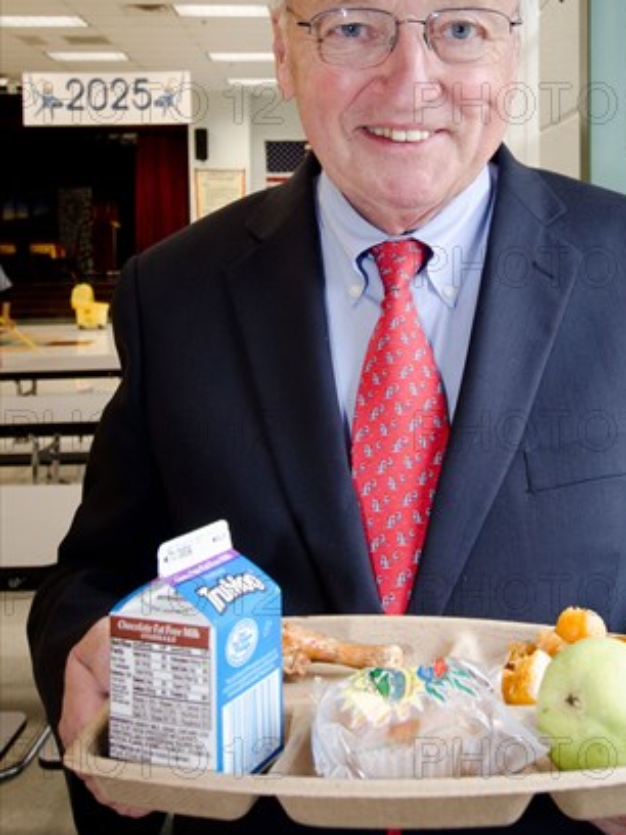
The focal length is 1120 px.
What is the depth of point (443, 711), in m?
0.886
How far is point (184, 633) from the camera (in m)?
0.896
